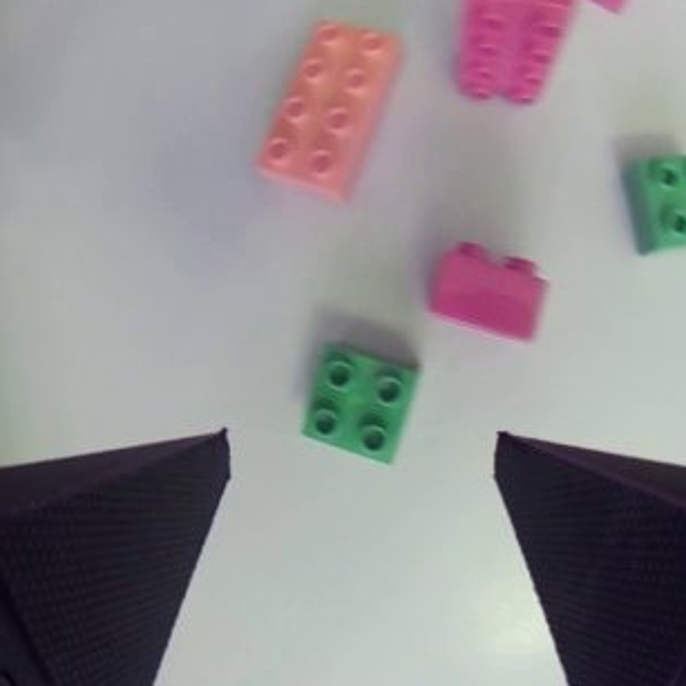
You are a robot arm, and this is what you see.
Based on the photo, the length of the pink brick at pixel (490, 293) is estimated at 3 cm.
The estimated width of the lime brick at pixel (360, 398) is 3 cm.
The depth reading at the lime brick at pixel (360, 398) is 16 cm.
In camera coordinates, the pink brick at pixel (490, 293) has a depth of 14 cm.
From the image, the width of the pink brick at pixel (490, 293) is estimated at 2 cm.
